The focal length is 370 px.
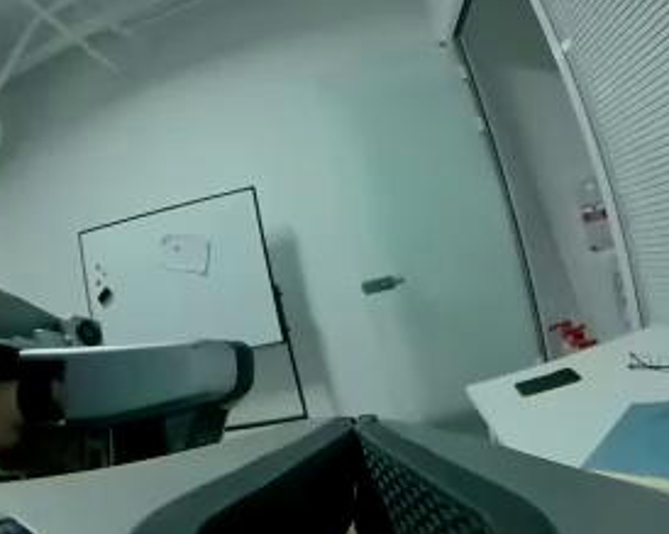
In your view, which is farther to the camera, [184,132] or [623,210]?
[184,132]

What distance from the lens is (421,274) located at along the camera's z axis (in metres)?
1.95

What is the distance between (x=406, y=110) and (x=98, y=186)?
219.4cm

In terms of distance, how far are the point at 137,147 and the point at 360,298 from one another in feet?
6.12

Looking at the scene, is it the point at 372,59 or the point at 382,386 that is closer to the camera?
the point at 372,59

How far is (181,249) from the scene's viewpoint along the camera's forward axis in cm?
203.2

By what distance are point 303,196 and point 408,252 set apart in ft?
2.50

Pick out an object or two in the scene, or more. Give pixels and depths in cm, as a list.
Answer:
- notebook (650, 440): 42.2 cm

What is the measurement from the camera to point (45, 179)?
2.47 metres

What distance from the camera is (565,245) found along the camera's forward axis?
2.07 metres

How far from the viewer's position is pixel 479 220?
6.257 ft

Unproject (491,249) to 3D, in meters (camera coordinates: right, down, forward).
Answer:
(0.855, -0.084, 1.902)

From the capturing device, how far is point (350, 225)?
200.6 cm

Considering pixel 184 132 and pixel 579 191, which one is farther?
pixel 184 132

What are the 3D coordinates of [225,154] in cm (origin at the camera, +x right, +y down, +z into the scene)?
(-72.2, -72.8, 232.1)

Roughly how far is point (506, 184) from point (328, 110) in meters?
1.10

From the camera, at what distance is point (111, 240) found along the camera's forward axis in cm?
206.0

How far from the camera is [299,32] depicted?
2.27 meters
